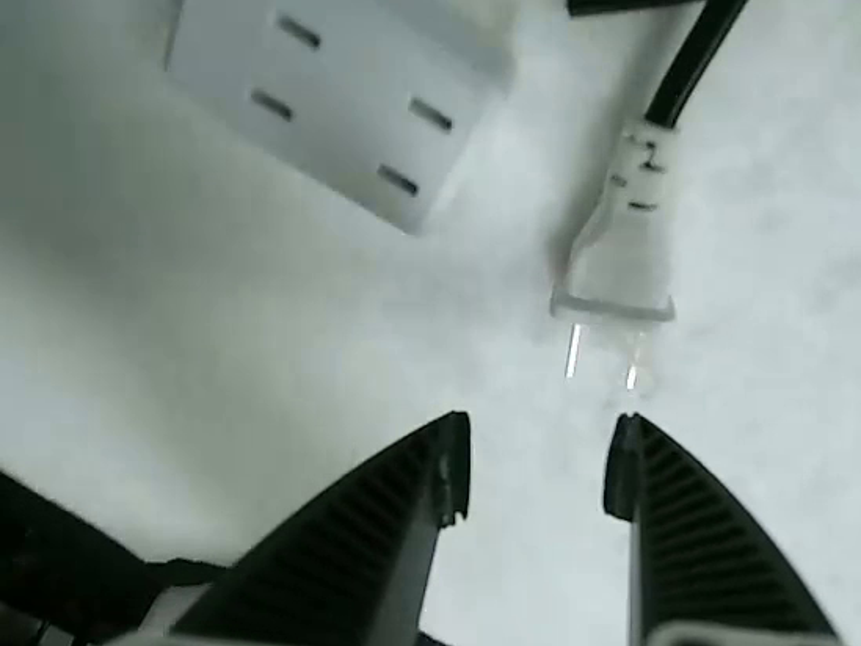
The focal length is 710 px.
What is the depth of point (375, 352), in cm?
16.1
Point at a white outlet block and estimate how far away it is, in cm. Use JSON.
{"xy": [350, 72], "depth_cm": 12.2}
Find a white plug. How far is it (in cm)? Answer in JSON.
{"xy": [615, 286], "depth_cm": 14.2}
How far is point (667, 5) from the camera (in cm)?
11.2
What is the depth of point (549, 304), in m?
0.15
